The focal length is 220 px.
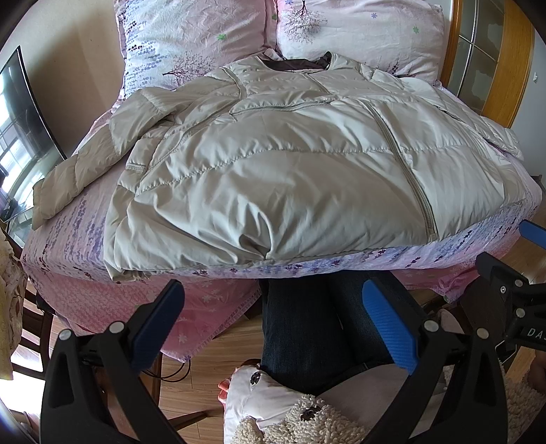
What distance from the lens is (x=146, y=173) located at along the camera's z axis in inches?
7.95

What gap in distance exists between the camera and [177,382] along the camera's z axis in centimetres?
71.4

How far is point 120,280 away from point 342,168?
0.214 meters

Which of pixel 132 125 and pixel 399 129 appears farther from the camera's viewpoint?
pixel 132 125

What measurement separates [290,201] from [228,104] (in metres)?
0.198

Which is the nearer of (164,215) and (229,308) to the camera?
(164,215)

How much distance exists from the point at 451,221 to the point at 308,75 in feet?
1.384

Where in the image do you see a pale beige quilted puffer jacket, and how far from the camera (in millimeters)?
(293, 160), 161 millimeters

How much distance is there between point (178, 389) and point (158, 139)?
3.388ft

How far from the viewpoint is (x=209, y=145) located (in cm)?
18.6

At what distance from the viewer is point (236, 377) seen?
1.119ft

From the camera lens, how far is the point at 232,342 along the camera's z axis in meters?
0.833

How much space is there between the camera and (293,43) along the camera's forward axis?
43.4 cm

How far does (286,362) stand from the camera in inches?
12.05

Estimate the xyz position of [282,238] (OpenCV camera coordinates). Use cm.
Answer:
(0.6, 1.0, 12.8)

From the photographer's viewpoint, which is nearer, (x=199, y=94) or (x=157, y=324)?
(x=157, y=324)

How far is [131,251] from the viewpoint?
5.39 inches

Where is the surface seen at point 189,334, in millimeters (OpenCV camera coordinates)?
(-213, 287, 464)

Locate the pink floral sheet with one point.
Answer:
(75, 223)
